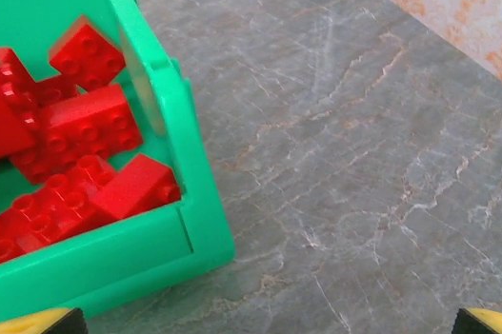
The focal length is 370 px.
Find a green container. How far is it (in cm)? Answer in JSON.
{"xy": [21, 8], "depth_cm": 19.7}
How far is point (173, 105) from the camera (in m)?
0.126
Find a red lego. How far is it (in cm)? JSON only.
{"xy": [83, 55], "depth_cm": 21.3}
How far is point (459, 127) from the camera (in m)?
0.218
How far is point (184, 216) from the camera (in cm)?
13.3
